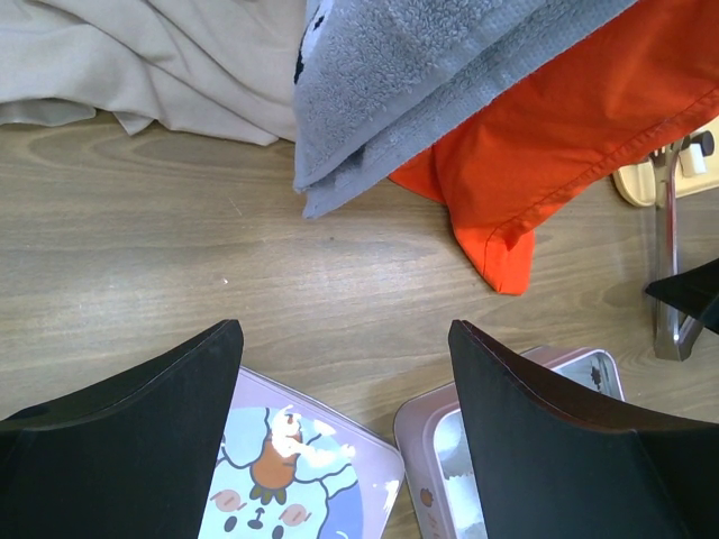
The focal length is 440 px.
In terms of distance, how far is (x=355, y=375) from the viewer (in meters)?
0.331

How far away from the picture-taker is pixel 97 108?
0.282 metres

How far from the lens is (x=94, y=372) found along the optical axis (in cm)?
26.5

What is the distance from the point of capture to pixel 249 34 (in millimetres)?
309

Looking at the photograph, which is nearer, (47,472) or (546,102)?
(47,472)

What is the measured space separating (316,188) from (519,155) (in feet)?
0.475

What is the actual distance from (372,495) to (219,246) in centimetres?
20.7

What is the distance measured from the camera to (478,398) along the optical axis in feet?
0.377

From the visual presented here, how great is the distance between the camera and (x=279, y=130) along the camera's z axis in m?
0.319

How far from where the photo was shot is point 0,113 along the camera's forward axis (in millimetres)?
251

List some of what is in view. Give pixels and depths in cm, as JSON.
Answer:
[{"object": "open tin", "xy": [433, 439], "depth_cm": 28.8}, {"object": "pink rabbit lid", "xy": [305, 460], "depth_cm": 29.7}, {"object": "grey towel", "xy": [427, 79], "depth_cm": 12.6}]

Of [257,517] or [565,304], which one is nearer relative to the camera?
[257,517]

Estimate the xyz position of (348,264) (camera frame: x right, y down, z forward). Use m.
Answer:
(-0.011, -0.008, 0.340)

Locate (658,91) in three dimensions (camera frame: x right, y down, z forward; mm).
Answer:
(148, -92, 217)

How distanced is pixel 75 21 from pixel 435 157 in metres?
0.257

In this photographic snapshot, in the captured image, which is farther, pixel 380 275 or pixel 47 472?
pixel 380 275

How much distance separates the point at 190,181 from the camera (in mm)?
300

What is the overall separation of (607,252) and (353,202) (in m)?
0.287
